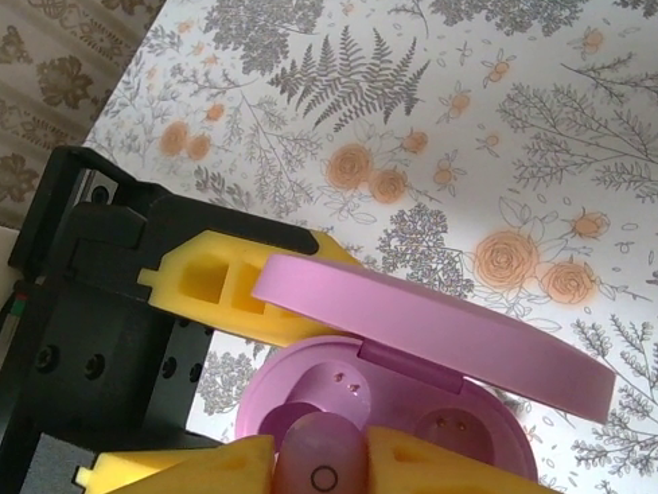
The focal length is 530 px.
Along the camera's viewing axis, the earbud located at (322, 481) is 8 centimetres out.
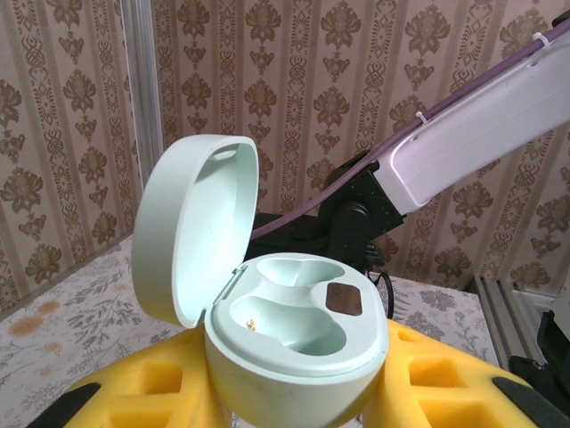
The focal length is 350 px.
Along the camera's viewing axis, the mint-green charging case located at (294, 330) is 8 centimetres out.
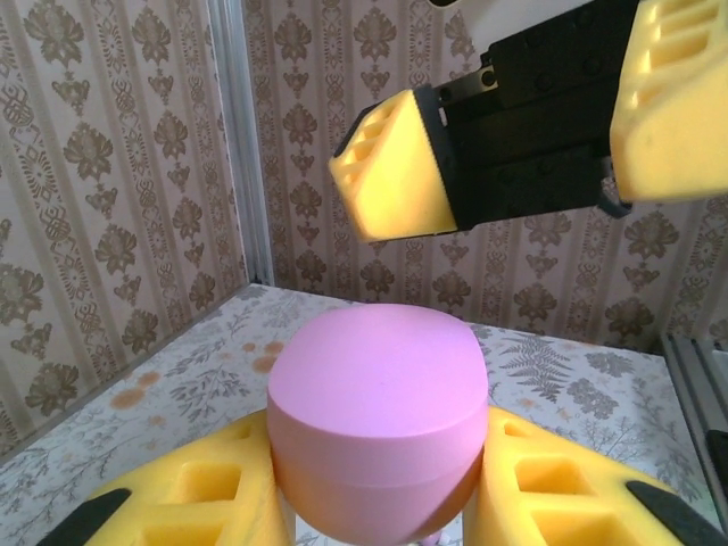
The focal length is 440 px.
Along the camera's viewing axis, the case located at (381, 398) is 7 centimetres out.
